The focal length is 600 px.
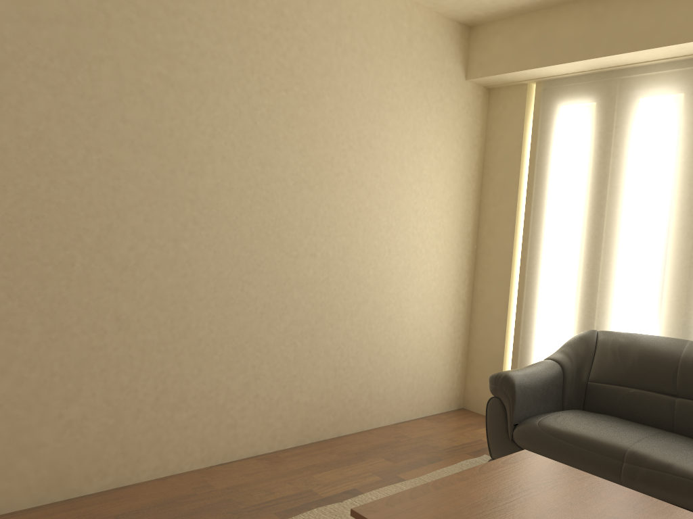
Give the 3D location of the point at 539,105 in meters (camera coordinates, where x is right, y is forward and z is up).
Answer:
(1.43, 4.45, 1.15)

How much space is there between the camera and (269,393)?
365 cm

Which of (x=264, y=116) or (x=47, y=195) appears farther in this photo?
(x=264, y=116)

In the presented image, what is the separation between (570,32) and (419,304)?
2.12m

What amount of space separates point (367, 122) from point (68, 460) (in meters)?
2.63

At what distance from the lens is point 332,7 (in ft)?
12.2

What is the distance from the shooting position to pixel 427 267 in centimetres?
450

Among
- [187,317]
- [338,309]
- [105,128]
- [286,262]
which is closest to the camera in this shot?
[105,128]

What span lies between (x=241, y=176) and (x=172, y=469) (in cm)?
166

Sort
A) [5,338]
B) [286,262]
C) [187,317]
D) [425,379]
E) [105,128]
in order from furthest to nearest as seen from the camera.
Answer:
1. [425,379]
2. [286,262]
3. [187,317]
4. [105,128]
5. [5,338]

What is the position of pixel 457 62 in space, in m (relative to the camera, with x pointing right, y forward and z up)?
(0.83, 4.51, 1.48)

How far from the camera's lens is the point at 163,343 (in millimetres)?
3180

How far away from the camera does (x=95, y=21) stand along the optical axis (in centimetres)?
282

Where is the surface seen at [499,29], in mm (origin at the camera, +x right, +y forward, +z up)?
(1111, 4371, 1678)

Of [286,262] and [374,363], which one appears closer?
[286,262]

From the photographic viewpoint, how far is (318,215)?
378 cm

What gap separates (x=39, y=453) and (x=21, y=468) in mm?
92

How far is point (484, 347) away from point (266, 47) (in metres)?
2.81

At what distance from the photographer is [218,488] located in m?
3.16

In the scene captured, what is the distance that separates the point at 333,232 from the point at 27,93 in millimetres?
1885

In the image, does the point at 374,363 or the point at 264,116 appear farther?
the point at 374,363

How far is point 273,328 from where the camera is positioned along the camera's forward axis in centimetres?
363

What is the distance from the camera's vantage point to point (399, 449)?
390cm
